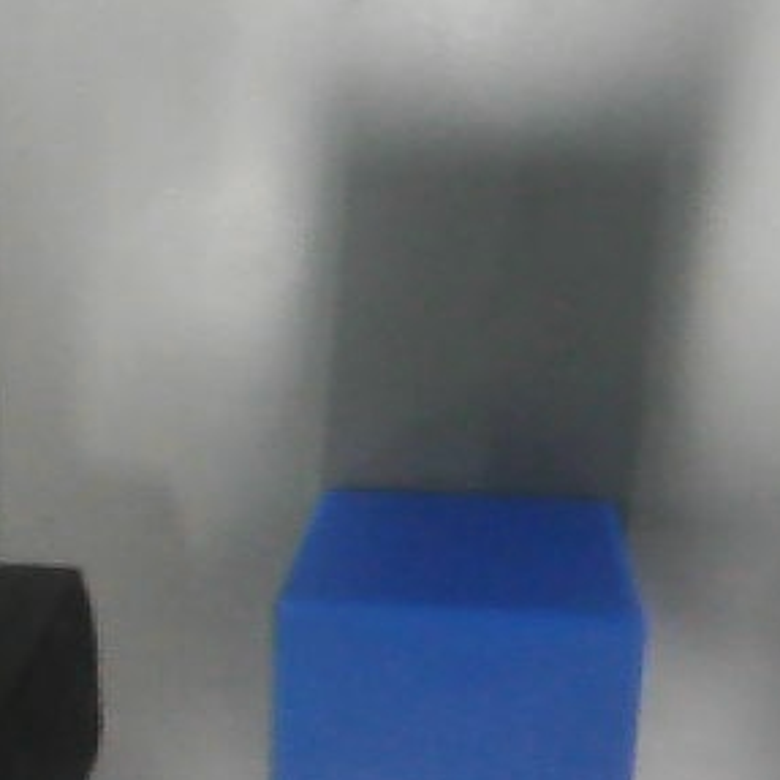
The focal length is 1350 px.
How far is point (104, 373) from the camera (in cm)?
15.5
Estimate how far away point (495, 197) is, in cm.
15.1
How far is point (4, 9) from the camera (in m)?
0.146
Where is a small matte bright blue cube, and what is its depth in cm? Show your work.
Pixel: (460, 631)
Edges: (275, 711), (633, 728)
Span in pixels = √((633 - 275)² + (728 - 711)²) = 358 px
Real span ≈ 3.5 cm
Depth = focal length · real span / span in pixels = 1350 · 3.5 / 358 = 13.2 cm
